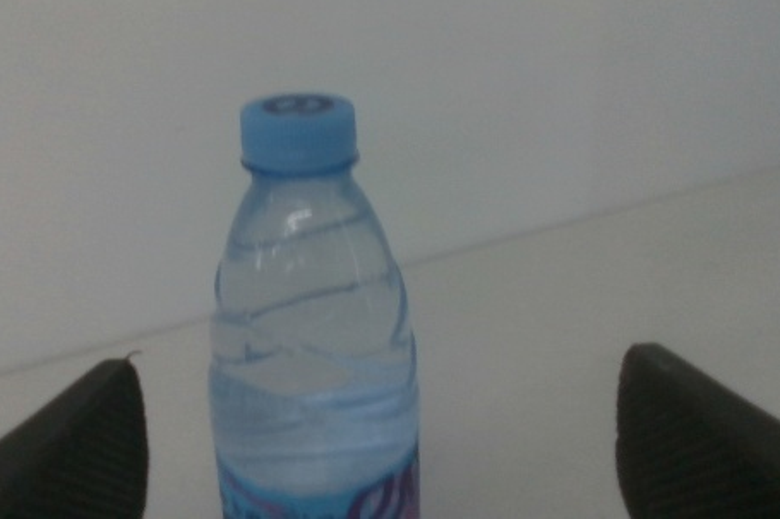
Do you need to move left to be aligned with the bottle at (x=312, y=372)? yes
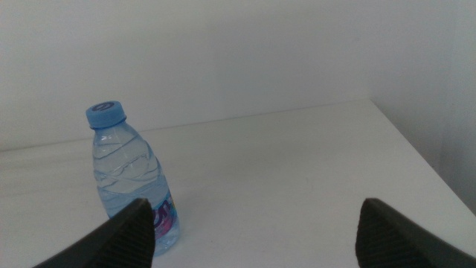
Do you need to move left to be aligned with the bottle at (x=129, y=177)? yes
